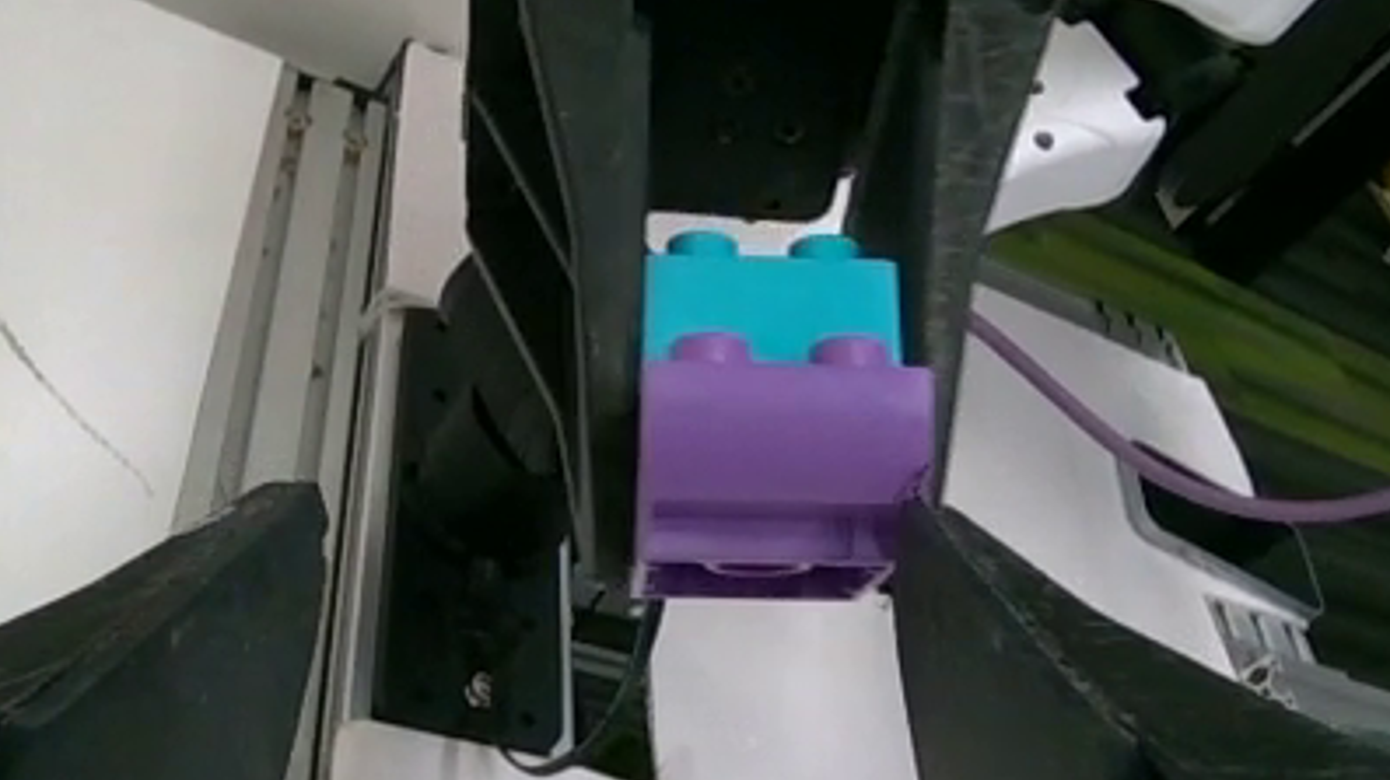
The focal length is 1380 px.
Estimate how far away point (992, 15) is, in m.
0.17
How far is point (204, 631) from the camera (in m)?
0.11
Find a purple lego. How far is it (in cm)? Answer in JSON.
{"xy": [782, 473], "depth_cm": 15.2}
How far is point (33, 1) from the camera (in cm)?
61.2
